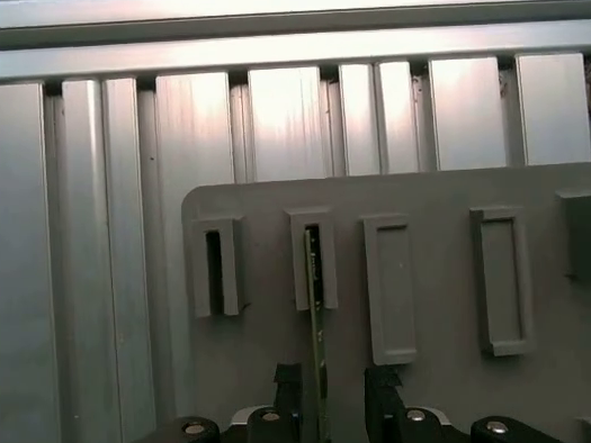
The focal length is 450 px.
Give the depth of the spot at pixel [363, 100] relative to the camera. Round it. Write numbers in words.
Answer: nineteen centimetres
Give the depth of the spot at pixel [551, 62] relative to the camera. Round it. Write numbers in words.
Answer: nineteen centimetres
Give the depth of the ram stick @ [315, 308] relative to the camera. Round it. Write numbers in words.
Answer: seventeen centimetres
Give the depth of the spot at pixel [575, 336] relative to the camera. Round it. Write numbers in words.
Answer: eighteen centimetres
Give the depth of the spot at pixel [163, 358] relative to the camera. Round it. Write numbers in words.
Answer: nineteen centimetres
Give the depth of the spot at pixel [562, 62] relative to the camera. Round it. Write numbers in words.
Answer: nineteen centimetres
